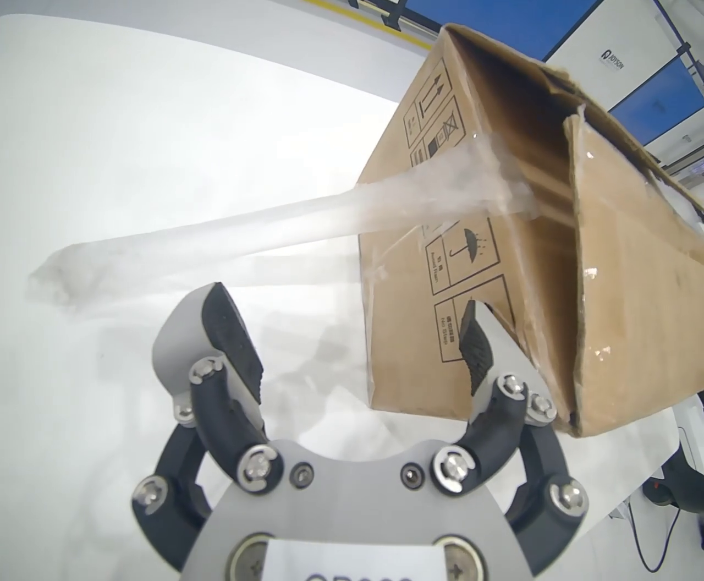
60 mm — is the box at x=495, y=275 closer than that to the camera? No.
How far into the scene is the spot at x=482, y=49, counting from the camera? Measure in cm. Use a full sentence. The z-distance from the camera to the spot at x=482, y=49 is 15.2 cm.
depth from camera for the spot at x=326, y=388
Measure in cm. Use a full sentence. The depth of the spot at x=326, y=388 is 21.3 cm.
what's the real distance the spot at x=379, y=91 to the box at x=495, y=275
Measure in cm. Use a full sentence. In the real scene, the spot at x=379, y=91 and the box at x=495, y=275 are separated by 169.0 cm, point to point.
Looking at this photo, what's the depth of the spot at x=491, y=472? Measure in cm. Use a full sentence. In this image, the depth of the spot at x=491, y=472 is roughly 6.1 cm.
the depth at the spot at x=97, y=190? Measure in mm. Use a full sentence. From where the picture was taken, the spot at x=97, y=190 is about 201 mm away.
